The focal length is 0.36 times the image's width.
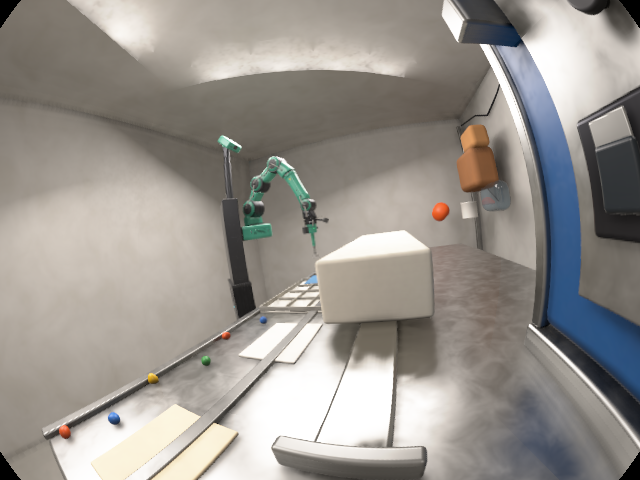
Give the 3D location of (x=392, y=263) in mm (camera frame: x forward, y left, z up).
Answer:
(535, -174, -56)

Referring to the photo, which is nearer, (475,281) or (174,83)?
(475,281)

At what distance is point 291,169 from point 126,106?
66.57 inches

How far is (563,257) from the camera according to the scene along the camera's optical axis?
0.719ft

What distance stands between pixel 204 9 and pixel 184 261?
7.416 ft

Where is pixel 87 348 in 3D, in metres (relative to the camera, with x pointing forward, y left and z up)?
(0.969, 1.768, -0.825)

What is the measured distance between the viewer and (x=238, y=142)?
274.9cm

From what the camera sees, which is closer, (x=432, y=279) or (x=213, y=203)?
(x=432, y=279)

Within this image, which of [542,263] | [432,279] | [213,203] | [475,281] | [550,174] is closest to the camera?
[550,174]

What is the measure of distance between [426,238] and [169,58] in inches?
130.85

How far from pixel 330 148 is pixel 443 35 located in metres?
2.258

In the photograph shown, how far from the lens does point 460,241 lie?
2.734 metres

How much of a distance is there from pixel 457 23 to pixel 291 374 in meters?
0.696

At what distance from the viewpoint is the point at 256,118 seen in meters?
2.218

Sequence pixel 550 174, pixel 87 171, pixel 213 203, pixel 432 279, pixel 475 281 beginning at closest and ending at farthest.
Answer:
pixel 550 174, pixel 432 279, pixel 475 281, pixel 87 171, pixel 213 203

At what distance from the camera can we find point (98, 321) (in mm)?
1135

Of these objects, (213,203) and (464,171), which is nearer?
(464,171)

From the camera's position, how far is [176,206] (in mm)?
2136

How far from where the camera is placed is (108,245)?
4.409 ft

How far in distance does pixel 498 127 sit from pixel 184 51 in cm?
271.9

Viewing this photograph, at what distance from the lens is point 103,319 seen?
118.5 centimetres

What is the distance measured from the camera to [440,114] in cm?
245.9

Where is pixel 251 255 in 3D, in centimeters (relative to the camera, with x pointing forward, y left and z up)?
(342.1, 104.6, -23.7)
